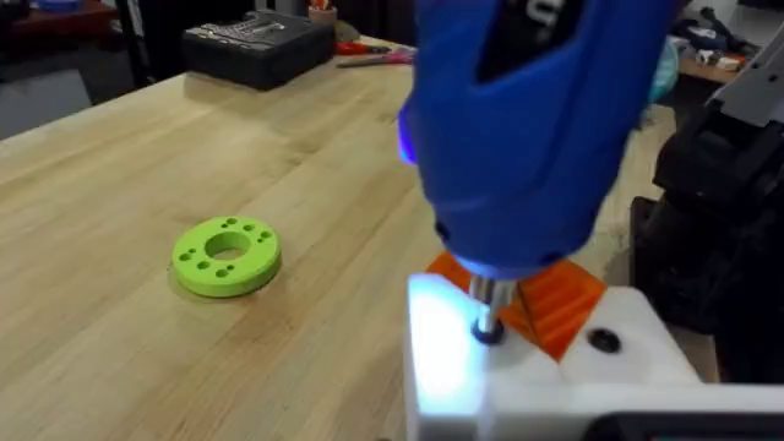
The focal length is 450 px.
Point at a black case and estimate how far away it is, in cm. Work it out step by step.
Location: (254, 53)
Opposite edges: (183, 33), (325, 62)
Size in the image = √((325 - 183)² + (62 - 33)²) = 145 px
Actual size ≈ 23.7 cm
Distance from the camera = focal length × actual size / size in the image = 450 × 23.7 / 145 = 73.6 cm
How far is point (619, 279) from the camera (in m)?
0.435
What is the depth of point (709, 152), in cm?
33.3
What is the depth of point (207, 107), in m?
0.644
